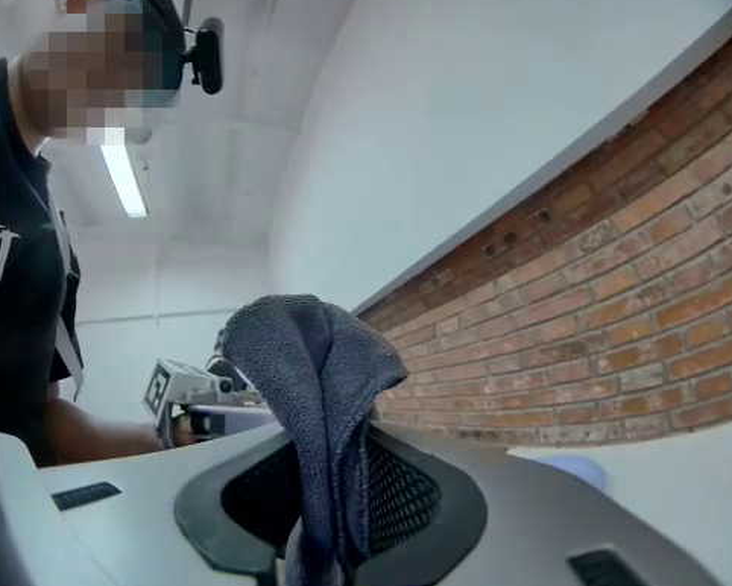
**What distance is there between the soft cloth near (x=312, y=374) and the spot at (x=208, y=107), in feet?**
Around 7.2ft

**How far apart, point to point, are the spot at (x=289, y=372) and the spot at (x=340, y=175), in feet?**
Around 4.2ft

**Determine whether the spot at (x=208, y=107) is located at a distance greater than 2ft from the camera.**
Yes

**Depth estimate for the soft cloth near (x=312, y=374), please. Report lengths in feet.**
Around 0.3ft

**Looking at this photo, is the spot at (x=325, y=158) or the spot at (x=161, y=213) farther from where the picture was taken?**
The spot at (x=161, y=213)

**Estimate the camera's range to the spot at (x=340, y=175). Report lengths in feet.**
Around 3.8ft

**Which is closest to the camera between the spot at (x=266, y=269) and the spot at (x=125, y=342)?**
The spot at (x=125, y=342)

